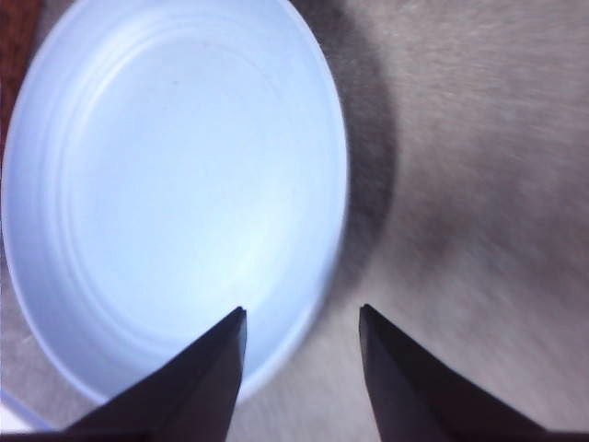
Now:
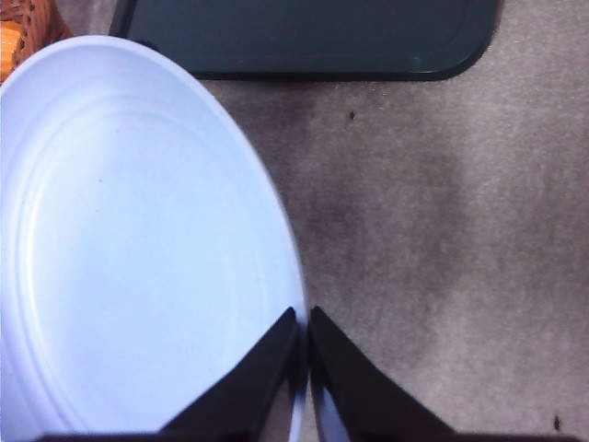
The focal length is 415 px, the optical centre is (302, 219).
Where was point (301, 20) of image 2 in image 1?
out of view
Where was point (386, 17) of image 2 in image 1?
out of view
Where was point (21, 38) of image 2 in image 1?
out of view
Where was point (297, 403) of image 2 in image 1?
on the gripper
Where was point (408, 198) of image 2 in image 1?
[480, 116]
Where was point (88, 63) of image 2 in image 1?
out of view
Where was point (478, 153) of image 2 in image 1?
out of view
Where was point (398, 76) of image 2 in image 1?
out of view
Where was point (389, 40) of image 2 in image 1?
out of view
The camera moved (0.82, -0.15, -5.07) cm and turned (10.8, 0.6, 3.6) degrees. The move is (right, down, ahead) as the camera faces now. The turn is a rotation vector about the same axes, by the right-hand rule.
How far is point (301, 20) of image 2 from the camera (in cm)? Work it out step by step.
In image 1: out of view, so can't triangulate
Depth ≈ 24.6 cm
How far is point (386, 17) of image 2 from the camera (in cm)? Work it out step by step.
In image 1: out of view, so can't triangulate
Depth ≈ 22.2 cm
